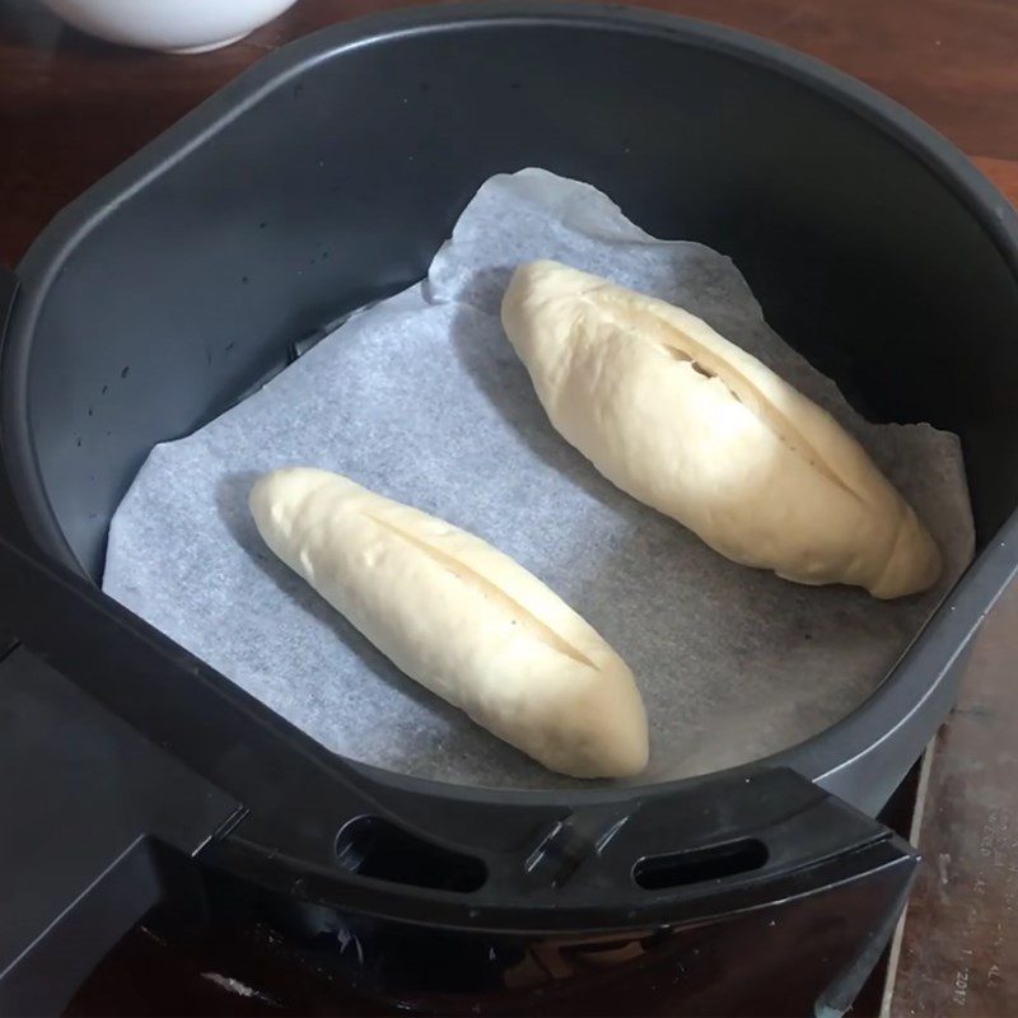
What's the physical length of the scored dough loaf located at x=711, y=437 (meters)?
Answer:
Approx. 0.132 meters
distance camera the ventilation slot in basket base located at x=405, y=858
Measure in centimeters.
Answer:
Approx. 36.9 centimeters
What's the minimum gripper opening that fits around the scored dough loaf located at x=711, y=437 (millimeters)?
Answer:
Approx. 46 millimeters
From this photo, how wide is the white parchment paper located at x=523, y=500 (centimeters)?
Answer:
Approx. 22.2 centimeters
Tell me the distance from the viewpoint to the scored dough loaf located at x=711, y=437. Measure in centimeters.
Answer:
Approx. 49.3 centimeters
